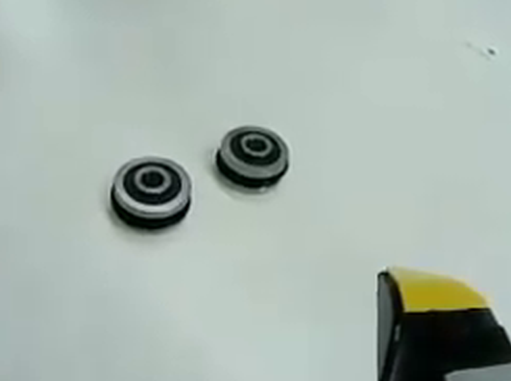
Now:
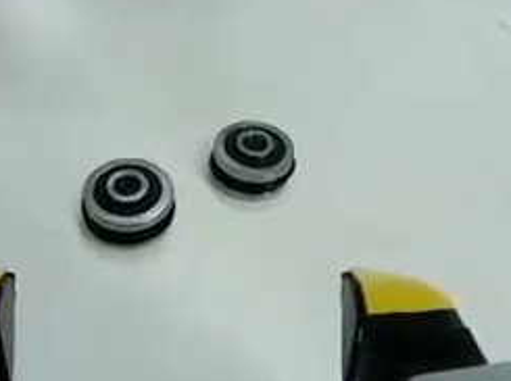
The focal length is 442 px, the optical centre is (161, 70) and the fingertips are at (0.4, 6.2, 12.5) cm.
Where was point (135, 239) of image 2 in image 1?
[158, 225]
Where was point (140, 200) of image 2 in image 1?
[164, 192]
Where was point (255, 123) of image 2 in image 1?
[256, 128]
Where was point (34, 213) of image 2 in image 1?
[61, 203]
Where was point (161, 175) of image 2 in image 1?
[180, 171]
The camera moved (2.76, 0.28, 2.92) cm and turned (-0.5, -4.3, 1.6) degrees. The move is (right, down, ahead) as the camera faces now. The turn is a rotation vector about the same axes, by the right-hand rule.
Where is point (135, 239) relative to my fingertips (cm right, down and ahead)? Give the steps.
In image 1: (158, 225)
Lens distortion: small
Corrected for the turn = (158, 225) rotated by (0.5, 4.3, -1.6) degrees = (195, 221)
Shift in x = 195 - 135 = 60 px
Pixels from centre = 195 - 161 = 34 px
Depth = (focal length × move right - pixels from centre × move ahead) / shift = (442 × 2.76 - 34 × 2.92) / 60 = (1219.92 - 99.28) / 60 = 1120.64 / 60 = 18.7 cm
Right of the camera ≈ -1.1 cm
Down from the camera ≈ 7.6 cm
From the fingertips = (right, down, depth) - fingertips = (-1.1, 7.6, 18.7) - (0.4, 6.2, 12.5) = (-1.5, 1.4, 6.2) cm
Between the fingers? no
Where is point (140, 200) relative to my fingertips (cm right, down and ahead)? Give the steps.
In image 1: (164, 192)
Lens distortion: small
Corrected for the turn = (164, 192) rotated by (0.5, 4.3, -1.6) degrees = (201, 188)
Shift in x = 201 - 140 = 61 px
Pixels from centre = 201 - 161 = 40 px
Depth = (focal length × move right - pixels from centre × move ahead) / shift = (442 × 2.76 - 40 × 2.92) / 61 = (1219.92 - 116.8) / 61 = 1103.12 / 61 = 18.1 cm
Right of the camera ≈ -0.9 cm
Down from the camera ≈ 5.5 cm
From the fingertips = (right, down, depth) - fingertips = (-0.9, 5.5, 18.1) - (0.4, 6.2, 12.5) = (-1.3, -0.7, 5.6) cm
Between the fingers? no
